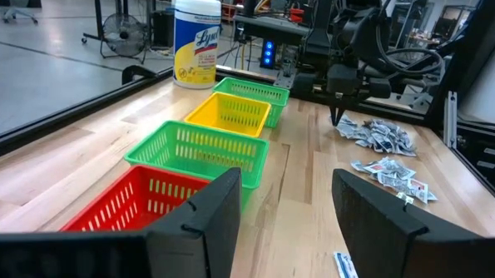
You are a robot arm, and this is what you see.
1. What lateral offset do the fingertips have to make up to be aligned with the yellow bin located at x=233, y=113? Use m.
0.069 m left.
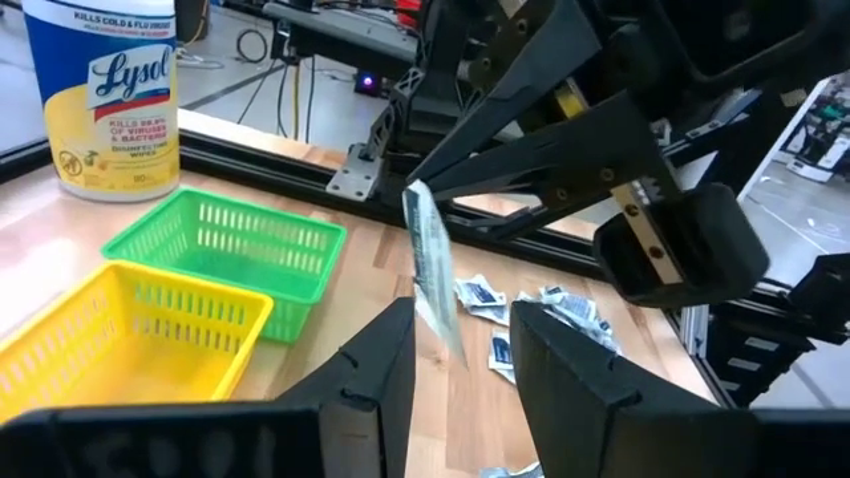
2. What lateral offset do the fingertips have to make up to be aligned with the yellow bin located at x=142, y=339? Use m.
0.212 m left.
